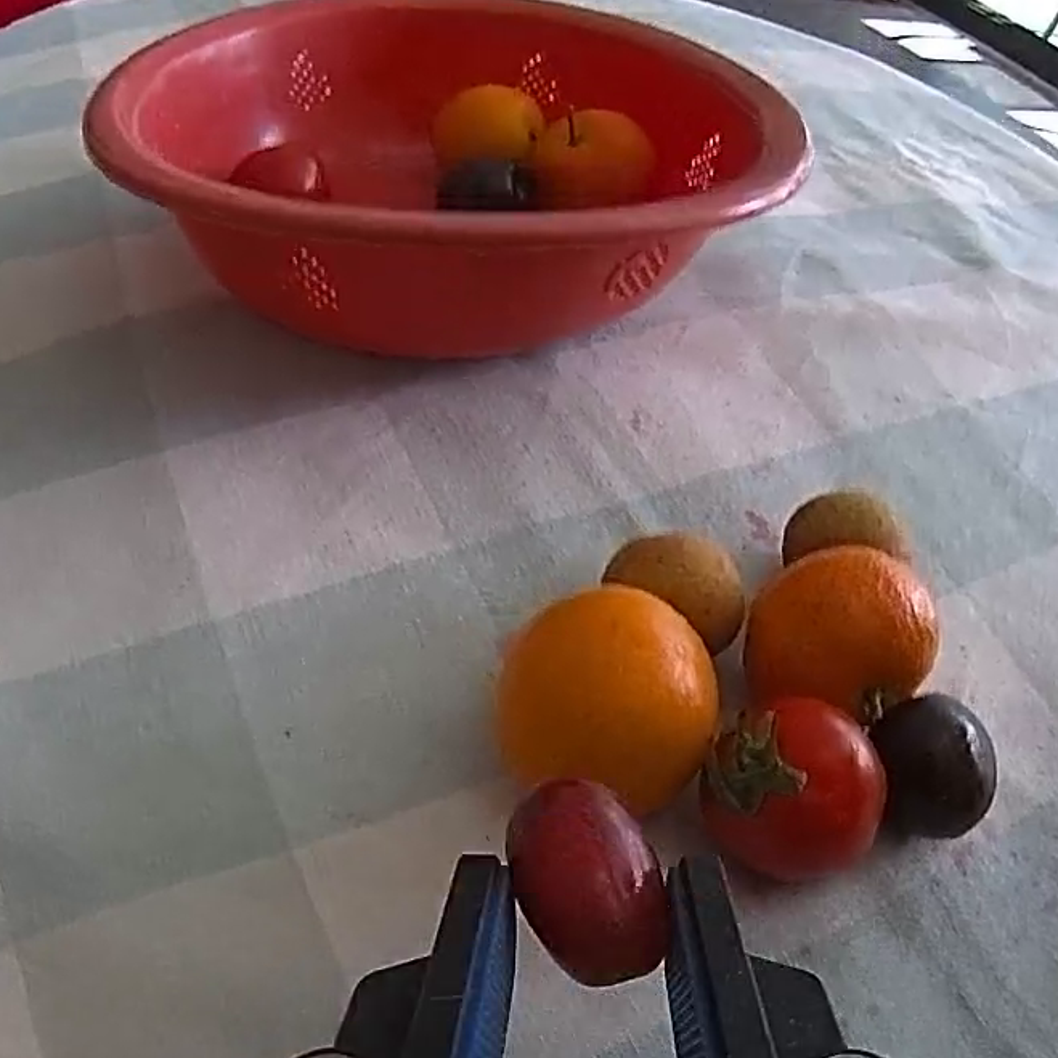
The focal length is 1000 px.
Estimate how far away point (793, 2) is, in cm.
204.3
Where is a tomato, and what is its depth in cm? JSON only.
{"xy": [790, 800], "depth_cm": 16.2}
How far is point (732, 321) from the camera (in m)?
0.283
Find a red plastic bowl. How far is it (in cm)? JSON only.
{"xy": [344, 76], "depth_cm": 29.9}
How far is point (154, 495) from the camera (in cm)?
21.6
